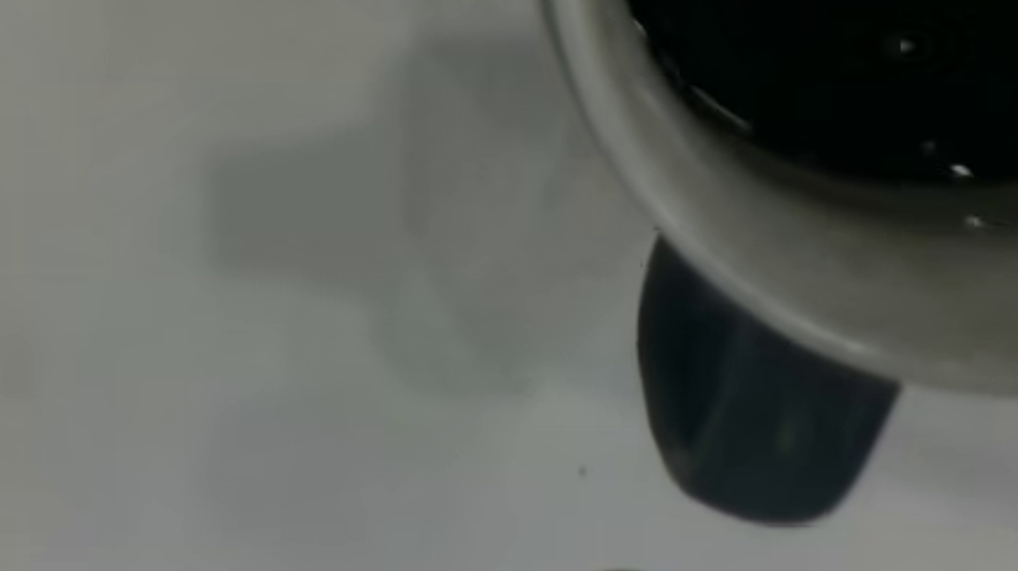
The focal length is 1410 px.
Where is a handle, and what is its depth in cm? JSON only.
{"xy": [765, 431], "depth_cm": 23.4}
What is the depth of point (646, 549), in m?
0.256
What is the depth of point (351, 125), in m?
0.222
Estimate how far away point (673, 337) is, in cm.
23.1
